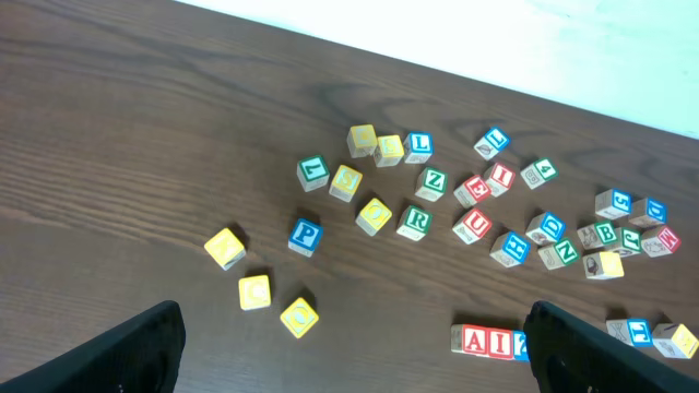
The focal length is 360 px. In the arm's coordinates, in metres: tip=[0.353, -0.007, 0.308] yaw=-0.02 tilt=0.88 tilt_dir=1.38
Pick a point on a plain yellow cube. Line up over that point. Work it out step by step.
Plain yellow cube: at (253, 285)
Where the gripper would land: (289, 340)
Error right in the image ≈ -0.042 m
Error up in the image ≈ 0.052 m
Image right, in the arm's axes = (cos(yaw), sin(yaw)) = (cos(-0.02), sin(-0.02)) = (1.000, -0.020)
Image up, in the arm's axes = (-sin(yaw), cos(yaw)) = (0.020, 1.000)
Move = error right × image right + error up × image up = -0.042 × (1.000, -0.020) + 0.052 × (0.020, 1.000) = (-0.041, 0.053) m
New position = tip + move = (0.353, -0.007) + (-0.041, 0.053) = (0.312, 0.046) m
Distance to move = √((-0.041)² + 0.053²) = 0.067 m
Lined up already (within 0.02 m)? 0.067 ≥ 0.02, so no
